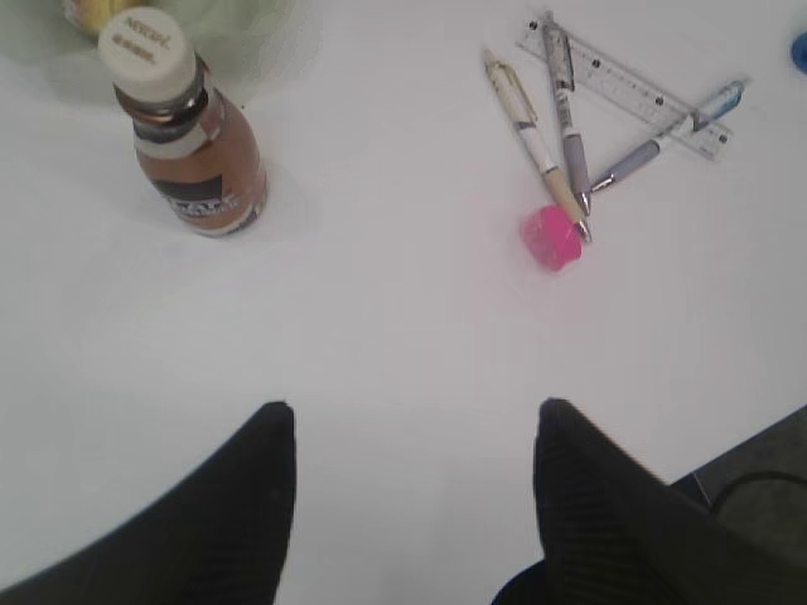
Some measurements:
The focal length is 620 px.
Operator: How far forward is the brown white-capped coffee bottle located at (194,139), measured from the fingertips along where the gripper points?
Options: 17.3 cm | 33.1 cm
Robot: 17.3 cm
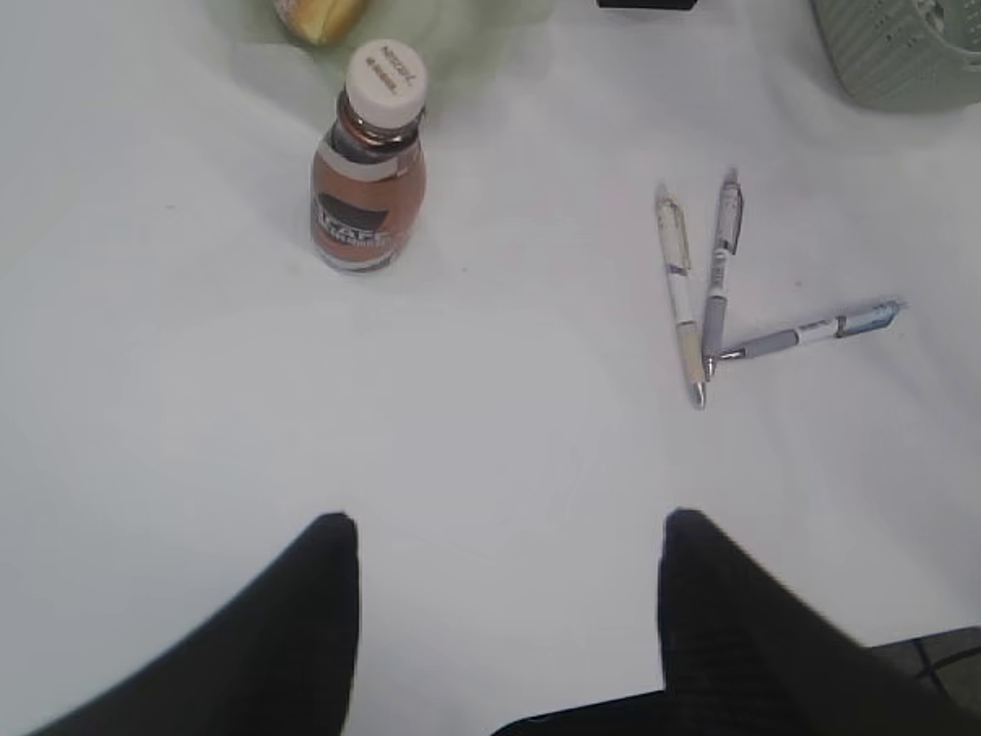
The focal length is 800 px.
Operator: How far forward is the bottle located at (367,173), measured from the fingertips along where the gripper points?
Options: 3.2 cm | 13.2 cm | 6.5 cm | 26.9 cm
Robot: 26.9 cm
